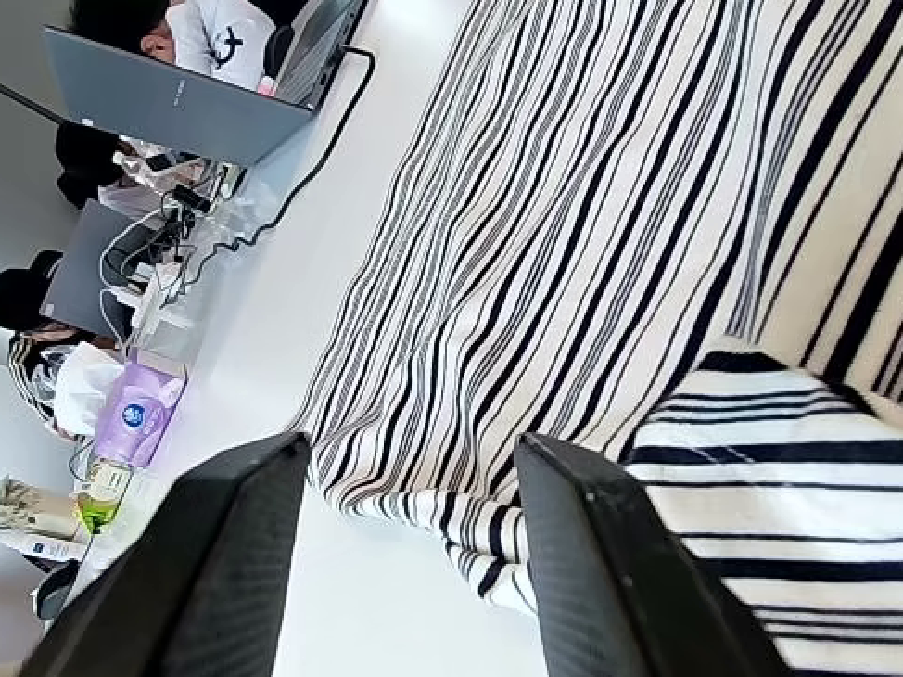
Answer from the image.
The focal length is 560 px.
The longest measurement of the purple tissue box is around 0.136m.
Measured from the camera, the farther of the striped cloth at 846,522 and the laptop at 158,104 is the laptop.
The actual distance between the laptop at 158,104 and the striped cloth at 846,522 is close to 0.759m.
